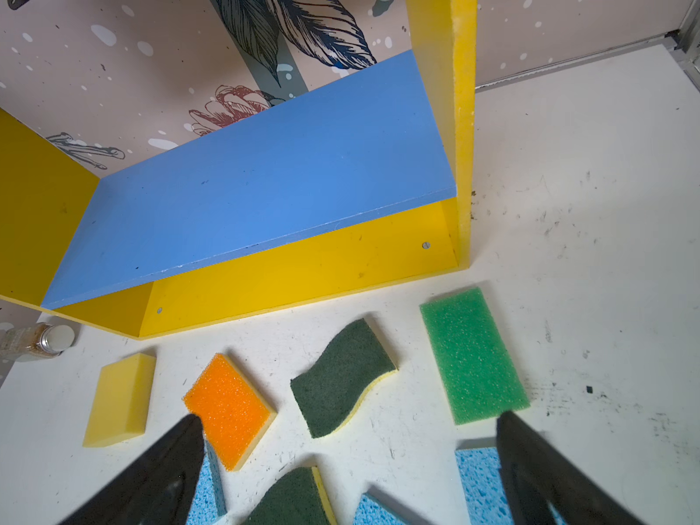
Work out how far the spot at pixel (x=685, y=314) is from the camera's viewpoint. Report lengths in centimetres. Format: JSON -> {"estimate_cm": 26.7}
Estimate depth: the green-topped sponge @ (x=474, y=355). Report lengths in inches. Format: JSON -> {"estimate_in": 11.5}
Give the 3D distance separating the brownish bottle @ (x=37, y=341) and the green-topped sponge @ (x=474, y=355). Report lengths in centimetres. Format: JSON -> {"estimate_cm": 67.4}
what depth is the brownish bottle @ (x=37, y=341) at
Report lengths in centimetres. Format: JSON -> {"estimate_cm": 49.2}
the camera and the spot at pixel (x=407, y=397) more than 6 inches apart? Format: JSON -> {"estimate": true}
